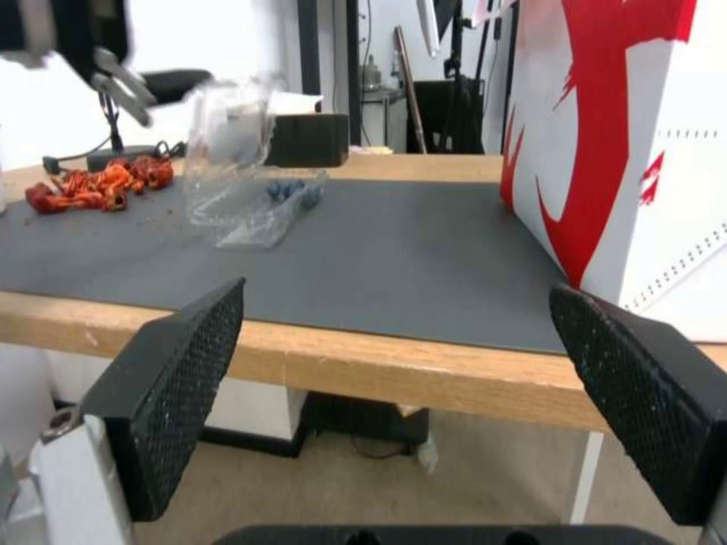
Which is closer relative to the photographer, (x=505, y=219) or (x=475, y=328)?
(x=475, y=328)

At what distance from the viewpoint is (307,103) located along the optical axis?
74.6 cm

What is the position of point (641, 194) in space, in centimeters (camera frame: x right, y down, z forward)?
(15.5, -3.4, 20.4)

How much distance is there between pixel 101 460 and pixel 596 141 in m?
0.28

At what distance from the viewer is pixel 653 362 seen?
0.08 m

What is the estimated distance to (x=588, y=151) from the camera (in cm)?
25.0

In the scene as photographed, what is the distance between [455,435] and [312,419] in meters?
0.49

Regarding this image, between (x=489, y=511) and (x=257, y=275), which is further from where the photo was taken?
(x=489, y=511)

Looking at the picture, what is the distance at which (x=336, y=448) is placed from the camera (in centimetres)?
122.8

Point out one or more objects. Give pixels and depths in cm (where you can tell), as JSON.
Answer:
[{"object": "container", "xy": [249, 200]}, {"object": "bag", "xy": [622, 151], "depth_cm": 21.8}, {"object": "blueberries", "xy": [291, 189]}]

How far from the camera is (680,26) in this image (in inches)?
7.13

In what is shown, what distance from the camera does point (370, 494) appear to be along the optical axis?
1088mm

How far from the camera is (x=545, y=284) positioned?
29.4cm

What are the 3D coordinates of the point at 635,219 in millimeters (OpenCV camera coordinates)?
(155, -24, 208)

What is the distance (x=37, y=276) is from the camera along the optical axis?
33.9cm

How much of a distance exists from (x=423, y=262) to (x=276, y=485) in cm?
97.8

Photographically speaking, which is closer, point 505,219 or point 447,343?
point 447,343

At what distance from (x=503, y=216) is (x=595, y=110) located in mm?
206
